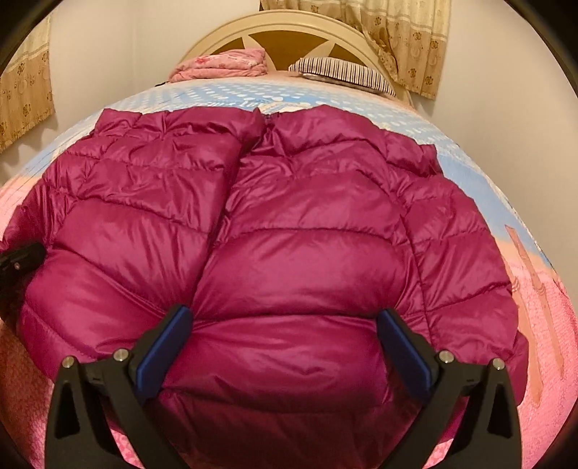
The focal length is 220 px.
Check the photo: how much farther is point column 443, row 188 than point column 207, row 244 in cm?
Behind point column 207, row 244, at a greater camera distance, sits point column 443, row 188, by 3.0 cm.
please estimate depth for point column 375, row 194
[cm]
From the viewpoint of this photo, point column 375, row 194 is 13.4 cm away.
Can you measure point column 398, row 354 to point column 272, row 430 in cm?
Measured point to point, point column 398, row 354 and point column 272, row 430 are 6.0 cm apart.
